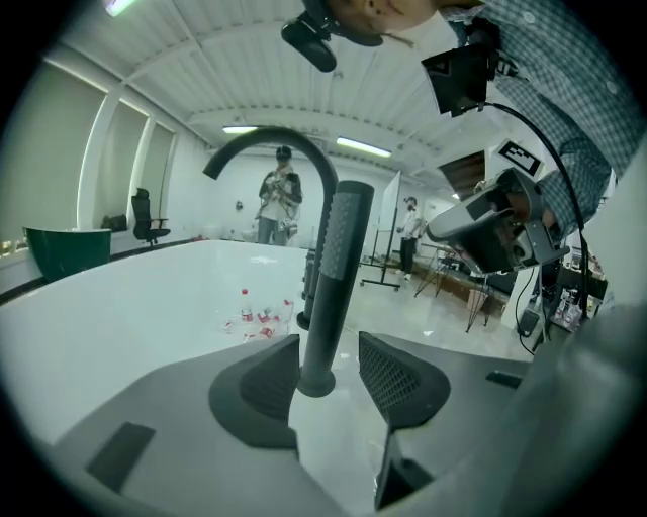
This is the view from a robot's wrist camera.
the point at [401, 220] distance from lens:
4.54m
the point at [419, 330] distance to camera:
1.21m
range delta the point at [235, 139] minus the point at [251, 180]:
-3.55m
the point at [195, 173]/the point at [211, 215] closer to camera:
the point at [195, 173]
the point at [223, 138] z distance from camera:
3.03m
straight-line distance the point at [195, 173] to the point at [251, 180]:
1.54m
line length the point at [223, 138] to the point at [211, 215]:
2.21m
